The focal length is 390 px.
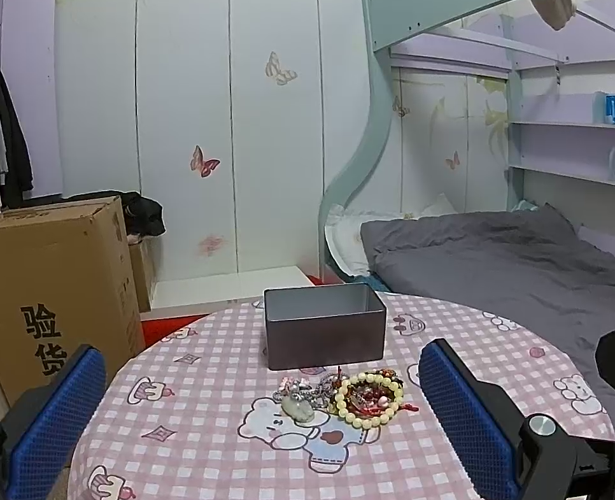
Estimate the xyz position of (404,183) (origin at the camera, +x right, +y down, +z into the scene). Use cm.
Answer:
(46.6, -31.1, 182.8)

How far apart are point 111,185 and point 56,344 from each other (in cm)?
79.1

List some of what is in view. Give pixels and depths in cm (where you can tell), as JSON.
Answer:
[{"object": "open grey metal box", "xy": [323, 326], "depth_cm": 44.1}, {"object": "cream bead bracelet", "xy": [370, 399]}, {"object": "tall cardboard box", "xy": [50, 287], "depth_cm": 83.8}]

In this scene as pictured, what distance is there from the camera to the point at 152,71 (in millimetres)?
1387

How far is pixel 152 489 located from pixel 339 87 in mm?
1659

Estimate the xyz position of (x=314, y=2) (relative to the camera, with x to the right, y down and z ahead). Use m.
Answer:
(0.060, -1.085, 1.494)

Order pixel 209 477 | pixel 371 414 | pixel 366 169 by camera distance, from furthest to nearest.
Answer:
pixel 366 169
pixel 371 414
pixel 209 477

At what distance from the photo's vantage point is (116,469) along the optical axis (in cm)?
27.6

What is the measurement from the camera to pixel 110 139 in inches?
55.47

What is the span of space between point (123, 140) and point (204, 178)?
1.233ft

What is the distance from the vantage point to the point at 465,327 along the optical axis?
0.534 meters

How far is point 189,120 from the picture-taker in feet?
4.880

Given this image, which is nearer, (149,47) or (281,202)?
(149,47)

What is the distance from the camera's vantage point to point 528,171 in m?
1.959

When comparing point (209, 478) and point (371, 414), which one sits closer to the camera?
point (209, 478)

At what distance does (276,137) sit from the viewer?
1608 mm

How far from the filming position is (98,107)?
4.457ft

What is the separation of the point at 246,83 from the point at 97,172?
71.8 centimetres
